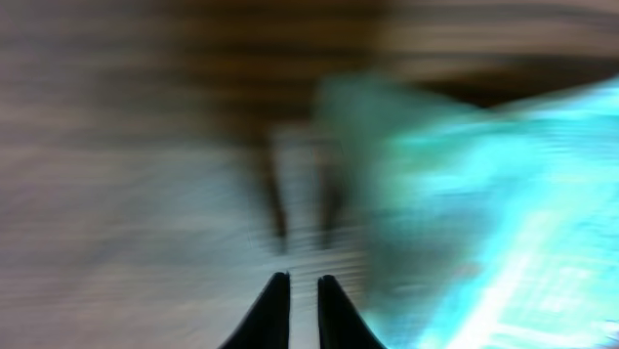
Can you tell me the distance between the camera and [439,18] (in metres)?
0.06

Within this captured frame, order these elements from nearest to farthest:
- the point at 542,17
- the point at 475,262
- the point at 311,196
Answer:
1. the point at 542,17
2. the point at 311,196
3. the point at 475,262

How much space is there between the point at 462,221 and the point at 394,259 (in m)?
0.03

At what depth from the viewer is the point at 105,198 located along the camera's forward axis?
8.0 centimetres

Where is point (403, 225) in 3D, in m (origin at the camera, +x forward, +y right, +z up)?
(0.101, 0.030, -0.016)

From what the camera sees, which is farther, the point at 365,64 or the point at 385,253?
the point at 385,253

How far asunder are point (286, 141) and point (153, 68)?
32mm

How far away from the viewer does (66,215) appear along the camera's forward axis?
8.2 cm

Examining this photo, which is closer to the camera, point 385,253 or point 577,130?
point 577,130

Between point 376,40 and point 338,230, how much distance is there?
0.06m

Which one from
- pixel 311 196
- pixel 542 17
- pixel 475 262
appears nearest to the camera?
pixel 542 17

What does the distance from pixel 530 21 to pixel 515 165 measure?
40 mm

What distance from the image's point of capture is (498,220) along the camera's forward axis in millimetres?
103

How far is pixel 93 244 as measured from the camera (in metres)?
0.09

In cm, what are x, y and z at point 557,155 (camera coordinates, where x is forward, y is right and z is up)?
(8.9, 7.0, 0.5)

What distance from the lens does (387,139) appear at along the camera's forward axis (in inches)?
3.17

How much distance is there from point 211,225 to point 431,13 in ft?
0.25

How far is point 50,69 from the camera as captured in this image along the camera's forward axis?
0.196 feet

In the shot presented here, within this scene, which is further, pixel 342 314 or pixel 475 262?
pixel 475 262

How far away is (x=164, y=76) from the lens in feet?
0.21

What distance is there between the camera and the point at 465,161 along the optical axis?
0.287 feet

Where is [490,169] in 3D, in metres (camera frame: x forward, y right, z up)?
(0.090, 0.052, 0.001)

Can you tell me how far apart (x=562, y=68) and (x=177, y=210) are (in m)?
0.10
